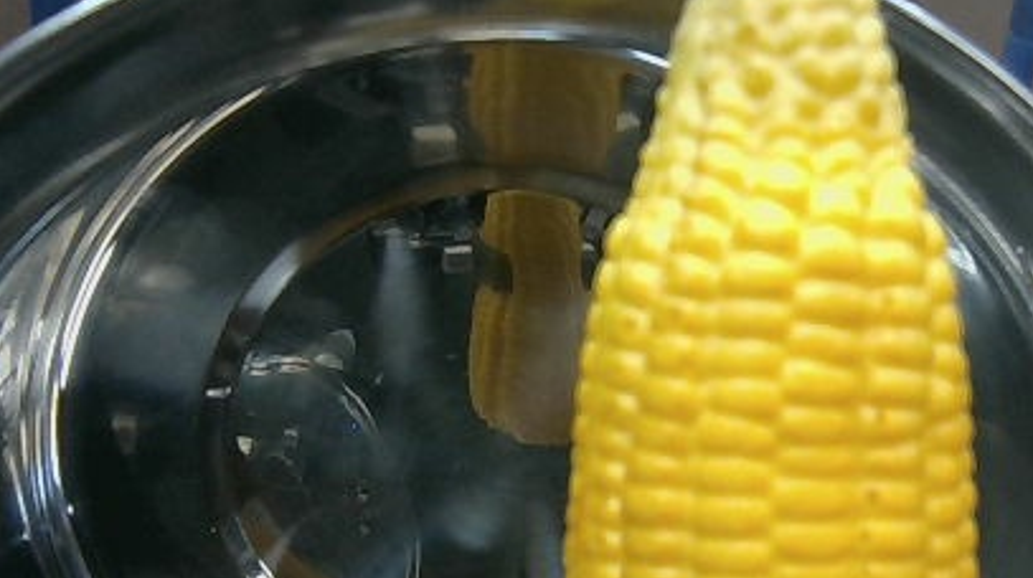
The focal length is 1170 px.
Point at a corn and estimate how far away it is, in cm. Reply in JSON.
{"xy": [775, 488], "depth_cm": 11.0}
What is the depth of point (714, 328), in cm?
10.8
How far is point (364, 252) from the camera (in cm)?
25.9
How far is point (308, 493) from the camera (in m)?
0.28
